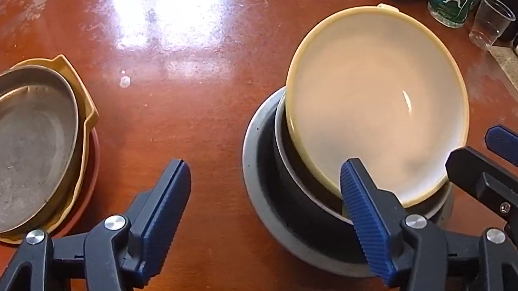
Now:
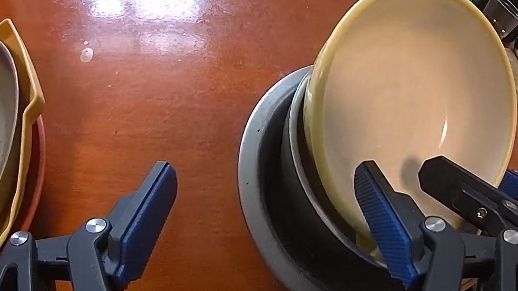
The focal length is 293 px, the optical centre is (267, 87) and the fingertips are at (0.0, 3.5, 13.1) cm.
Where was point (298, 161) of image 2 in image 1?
[284, 155]
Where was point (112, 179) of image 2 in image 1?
[152, 175]
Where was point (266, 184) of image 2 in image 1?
[266, 172]
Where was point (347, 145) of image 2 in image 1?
[327, 144]
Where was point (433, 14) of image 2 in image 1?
[383, 32]
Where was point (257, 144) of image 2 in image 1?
[256, 140]
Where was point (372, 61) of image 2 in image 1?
[337, 73]
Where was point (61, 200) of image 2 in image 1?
[111, 191]
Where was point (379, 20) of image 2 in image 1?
[338, 42]
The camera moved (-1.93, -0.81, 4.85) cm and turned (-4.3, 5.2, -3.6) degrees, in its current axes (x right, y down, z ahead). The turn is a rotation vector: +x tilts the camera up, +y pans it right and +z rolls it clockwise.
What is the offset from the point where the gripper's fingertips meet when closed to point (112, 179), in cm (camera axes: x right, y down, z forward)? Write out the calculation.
In image 1: (152, 175)
Lens distortion: too large to triangulate
Estimated depth ≈ 14.0 cm
Right of the camera ≈ -8.6 cm
Down from the camera ≈ 5.1 cm
Offset = (right, down, depth) - fingertips = (-8.6, 5.1, 14.0) - (0.0, 3.5, 13.1) = (-8.6, 1.6, 0.9) cm
Between the fingers? no
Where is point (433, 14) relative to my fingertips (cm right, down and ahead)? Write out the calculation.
In image 1: (383, 32)
Lens distortion: too large to triangulate
Estimated depth ≈ 11.9 cm
Right of the camera ≈ 7.8 cm
Down from the camera ≈ -3.5 cm
Offset = (right, down, depth) - fingertips = (7.8, -3.5, 11.9) - (0.0, 3.5, 13.1) = (7.8, -7.0, -1.2) cm
Between the fingers? no
